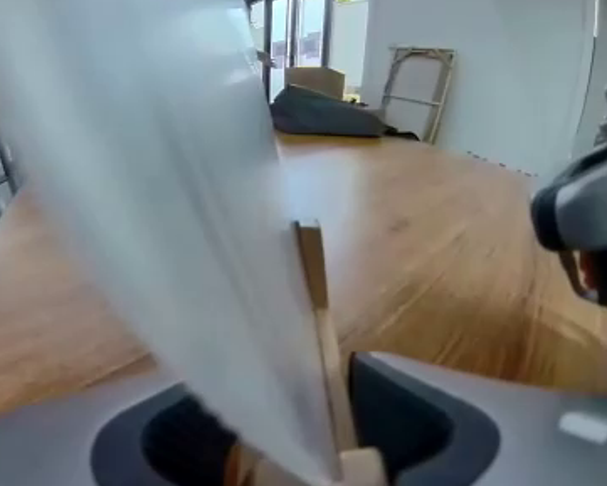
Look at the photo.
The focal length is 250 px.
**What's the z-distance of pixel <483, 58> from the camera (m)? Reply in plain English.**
About 1.74 meters from the camera.

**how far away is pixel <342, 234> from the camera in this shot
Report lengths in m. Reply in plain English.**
It's 0.23 meters away.

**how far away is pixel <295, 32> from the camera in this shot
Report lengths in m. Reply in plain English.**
Its depth is about 3.53 meters.

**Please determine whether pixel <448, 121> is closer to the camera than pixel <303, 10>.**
Yes

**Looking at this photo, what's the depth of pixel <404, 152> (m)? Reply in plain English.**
It's 0.58 meters away.

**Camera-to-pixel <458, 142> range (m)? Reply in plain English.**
2.22 meters from the camera.

